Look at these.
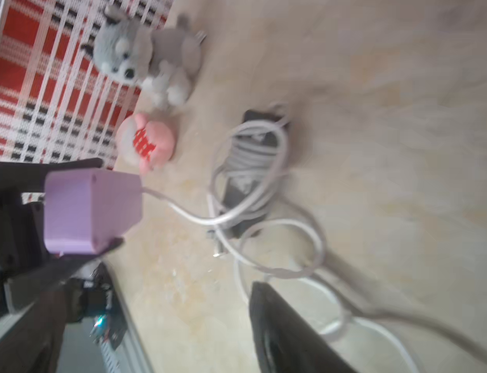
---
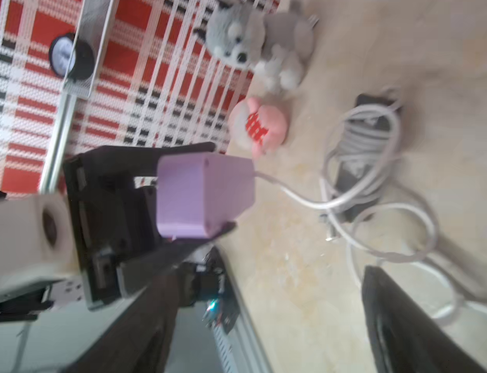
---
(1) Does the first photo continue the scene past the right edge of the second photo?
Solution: yes
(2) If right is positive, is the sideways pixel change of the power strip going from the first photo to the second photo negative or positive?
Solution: positive
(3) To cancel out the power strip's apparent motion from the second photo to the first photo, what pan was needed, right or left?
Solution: left
